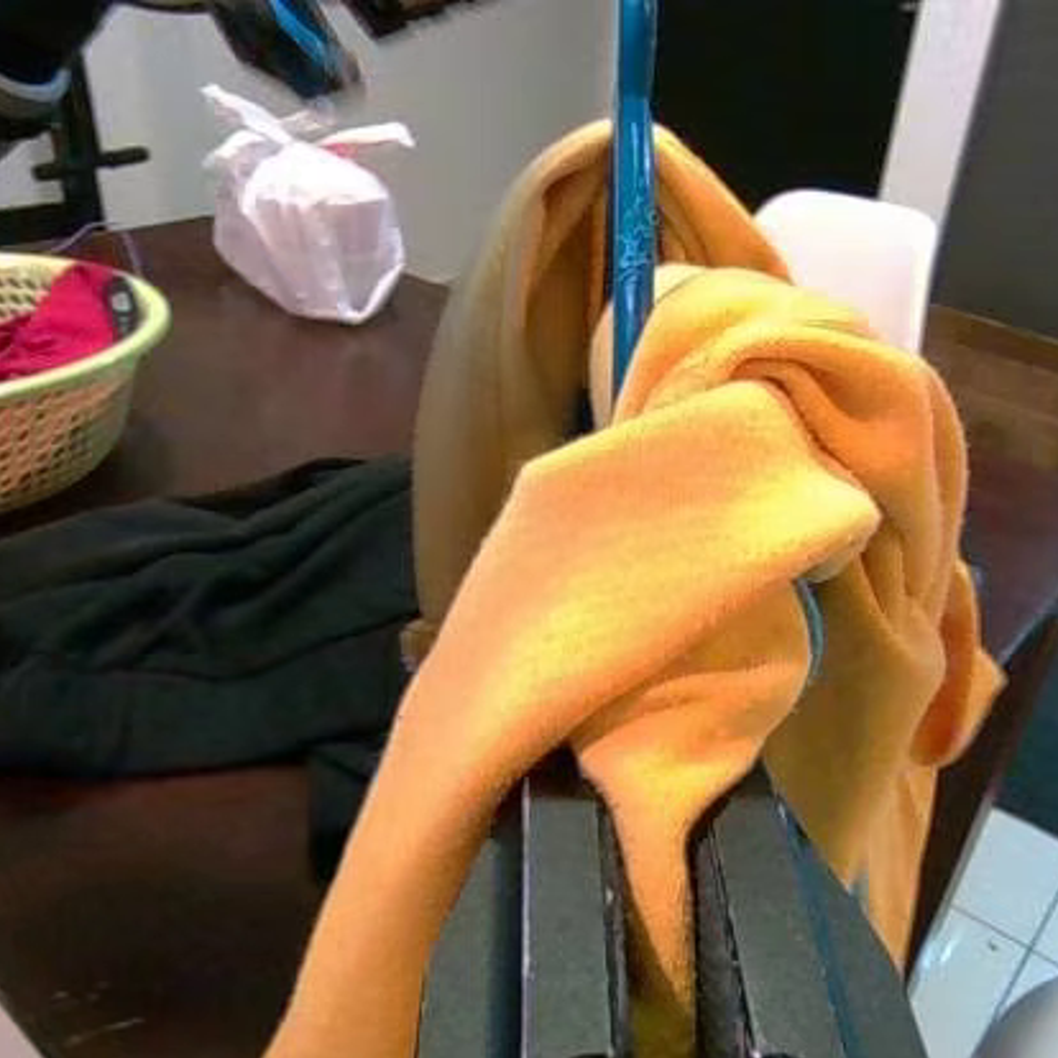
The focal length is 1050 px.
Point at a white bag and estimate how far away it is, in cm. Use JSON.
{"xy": [305, 223], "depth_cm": 85.1}
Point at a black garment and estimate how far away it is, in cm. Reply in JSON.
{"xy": [152, 637], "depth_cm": 45.9}
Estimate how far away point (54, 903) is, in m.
0.366
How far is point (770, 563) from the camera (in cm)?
8.6
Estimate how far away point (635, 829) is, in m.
0.080
